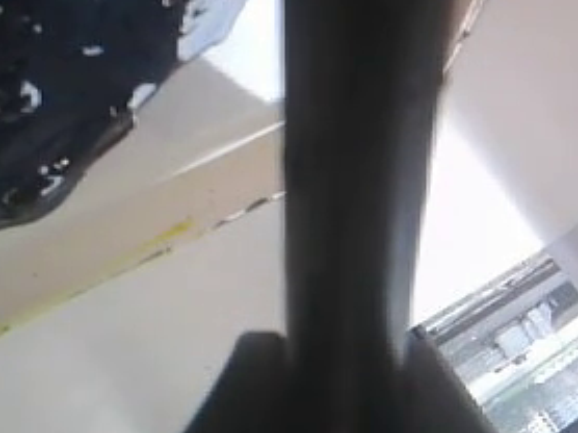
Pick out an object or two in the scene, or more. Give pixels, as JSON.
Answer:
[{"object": "brush", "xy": [354, 53]}]

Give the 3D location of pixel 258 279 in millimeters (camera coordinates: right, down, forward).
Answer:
(-10, 20, 328)

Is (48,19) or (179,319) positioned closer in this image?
(48,19)

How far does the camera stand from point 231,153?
234mm

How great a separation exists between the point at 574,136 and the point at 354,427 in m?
0.351

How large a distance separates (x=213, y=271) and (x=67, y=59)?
0.456ft

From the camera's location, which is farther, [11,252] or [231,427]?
[11,252]

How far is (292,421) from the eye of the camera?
0.103m

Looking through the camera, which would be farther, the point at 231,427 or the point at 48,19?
the point at 48,19

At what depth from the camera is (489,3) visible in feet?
0.816

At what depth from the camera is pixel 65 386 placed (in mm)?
312

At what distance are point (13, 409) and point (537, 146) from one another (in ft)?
0.719

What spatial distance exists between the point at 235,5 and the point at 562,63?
17.4 cm

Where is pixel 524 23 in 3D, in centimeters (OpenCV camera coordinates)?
(6.5, -5.3, 27.8)

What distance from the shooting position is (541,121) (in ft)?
1.226

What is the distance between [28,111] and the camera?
171 millimetres

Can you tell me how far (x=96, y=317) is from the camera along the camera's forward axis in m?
0.279

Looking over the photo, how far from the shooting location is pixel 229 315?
341 mm
